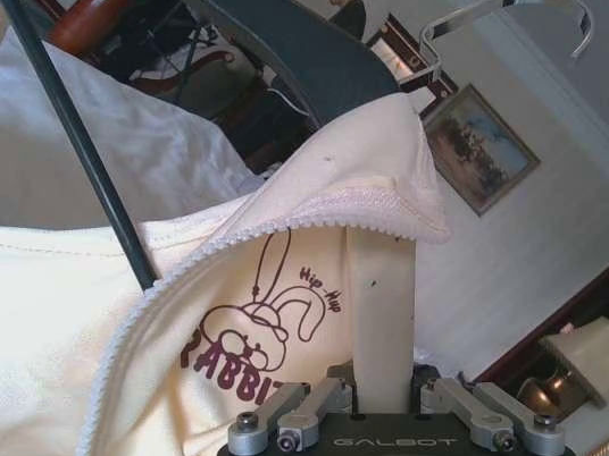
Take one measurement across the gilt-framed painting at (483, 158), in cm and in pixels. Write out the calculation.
Physical size ~ 82.3 cm
Edges: (437, 109), (510, 188)
Size in pixels = sqrt((510 - 437)**2 + (188 - 109)**2) = 108 px
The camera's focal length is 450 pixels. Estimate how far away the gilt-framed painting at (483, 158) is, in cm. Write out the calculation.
Depth = focal length * physical size / size in pixels = 450 * 82.3 / 108 = 342.9 cm
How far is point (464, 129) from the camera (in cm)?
337.3
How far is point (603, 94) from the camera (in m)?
3.00
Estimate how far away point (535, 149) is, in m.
3.36
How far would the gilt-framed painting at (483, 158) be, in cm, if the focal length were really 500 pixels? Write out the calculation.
Depth = focal length * physical size / size in pixels = 500 * 82.3 / 108 = 381.0 cm
